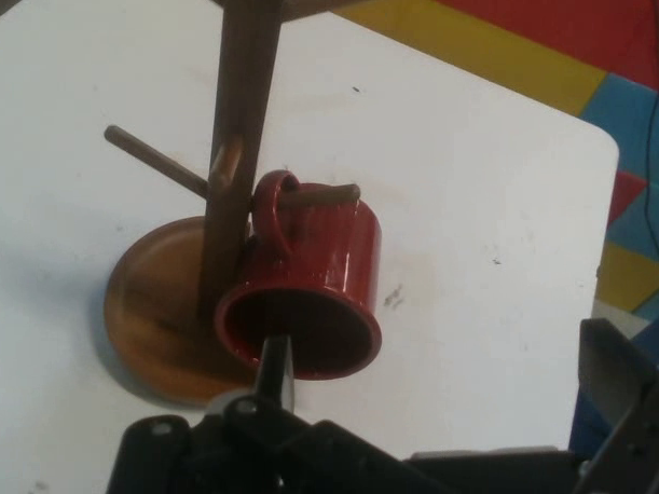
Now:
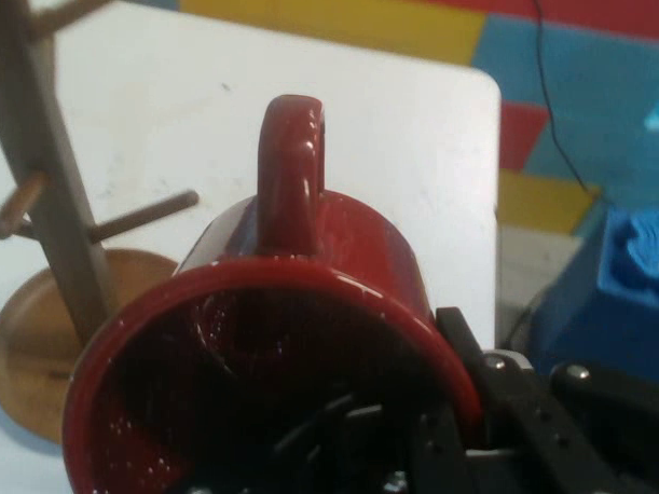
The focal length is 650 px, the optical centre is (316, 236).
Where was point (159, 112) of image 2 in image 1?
[291, 99]
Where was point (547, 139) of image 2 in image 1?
[635, 210]
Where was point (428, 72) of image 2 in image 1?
[553, 120]
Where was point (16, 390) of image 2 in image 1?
[126, 328]
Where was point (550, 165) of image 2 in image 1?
[630, 236]
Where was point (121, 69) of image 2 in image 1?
hidden
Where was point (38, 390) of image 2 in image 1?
[145, 333]
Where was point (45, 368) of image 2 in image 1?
[155, 314]
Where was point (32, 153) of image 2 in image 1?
[241, 119]
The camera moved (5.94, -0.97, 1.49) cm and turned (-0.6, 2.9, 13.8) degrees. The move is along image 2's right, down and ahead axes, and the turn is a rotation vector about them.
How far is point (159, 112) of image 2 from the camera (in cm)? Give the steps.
Match in image 1: (291, 99)
Lens distortion: small
Without the rotation = (291, 99) rotated by (0.6, -2.9, -13.8) degrees = (225, 105)
Disparity in x = 225 - 159 = 66 px
Pixels from centre = 225 - 316 = -91 px
Depth = (focal length * move right - pixels from centre * move ahead) / disparity = (650 * 5.94 - (-91) * 1.49) / 66 = (3861 - (-135.59)) / 66 = 3996.59 / 66 = 60.6 cm
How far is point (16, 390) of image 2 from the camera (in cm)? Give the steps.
Match in image 1: (126, 328)
Lens distortion: small
Without the rotation = (126, 328) rotated by (0.6, -2.9, -13.8) degrees = (118, 370)
Disparity in x = 118 - 16 = 102 px
Pixels from centre = 118 - 316 = -198 px
Depth = (focal length * move right - pixels from centre * move ahead) / disparity = (650 * 5.94 - (-198) * 1.49) / 102 = (3861 - (-295.02)) / 102 = 4156.02 / 102 = 40.7 cm
